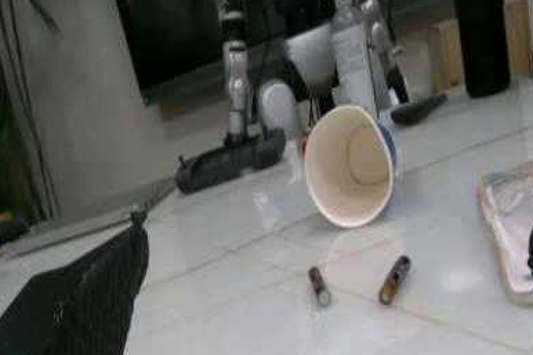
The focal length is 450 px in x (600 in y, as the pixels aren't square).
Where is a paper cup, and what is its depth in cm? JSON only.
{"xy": [350, 165], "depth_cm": 46.6}
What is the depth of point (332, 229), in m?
0.463
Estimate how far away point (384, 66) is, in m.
1.130
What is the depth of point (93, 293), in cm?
9.2
